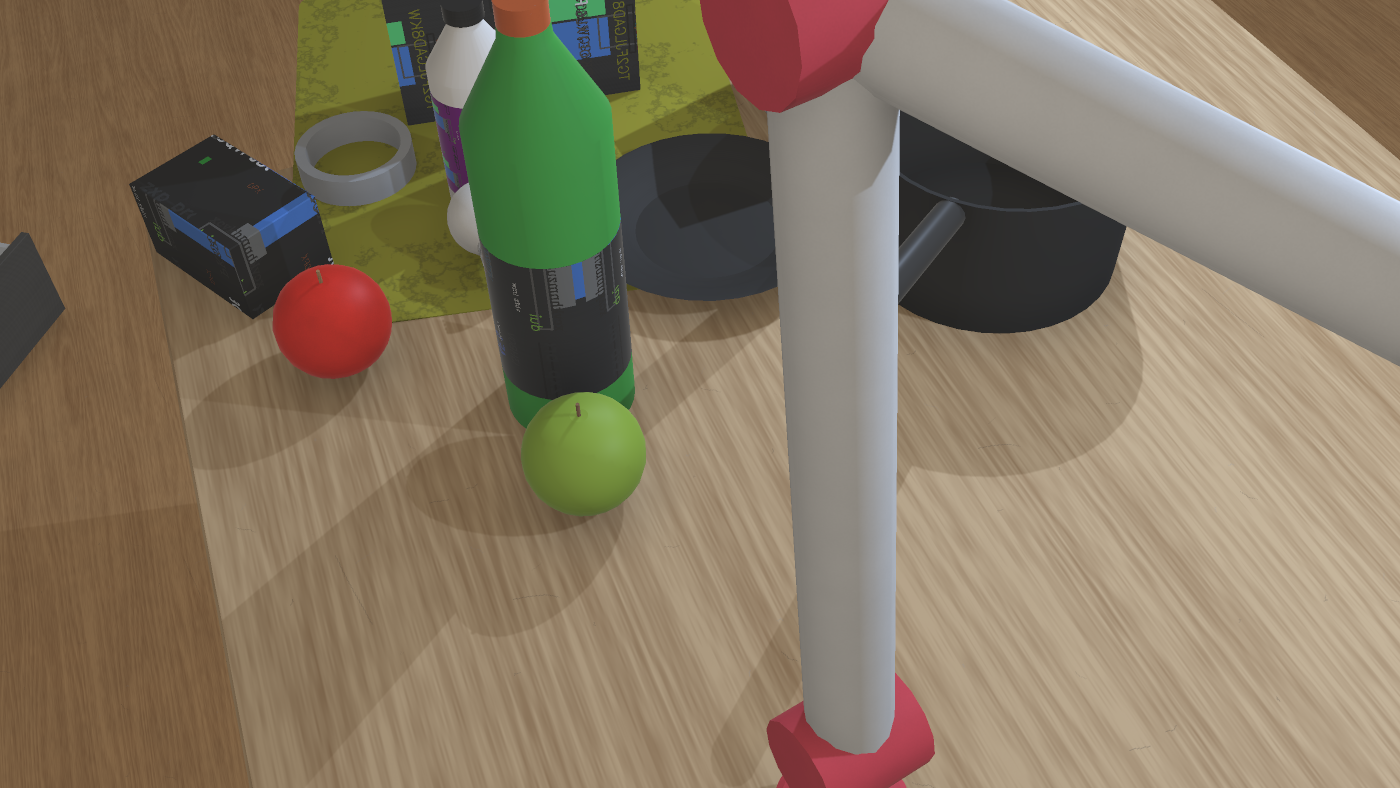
Seen from the camera, the box @ (x=231, y=223) lies at a depth of 1013 millimetres.
Taking depth into account, the spot at pixel (x=1047, y=81) and the bottle @ (x=547, y=215) are 447 millimetres apart.
From where the picture was taken, the bottle @ (x=547, y=215) is about 815 millimetres away.
The z-distance from the camera to the spot at pixel (x=293, y=774) is 795 millimetres.
The depth of the spot at pixel (x=549, y=415) is 880 millimetres.
The camera is separated from the spot at pixel (x=1047, y=81) by 409 millimetres.
The plate @ (x=698, y=217) lies at roughly 1104 millimetres from the camera.
In this image, the depth of the spot at pixel (x=430, y=27) is roughly 1138 millimetres.
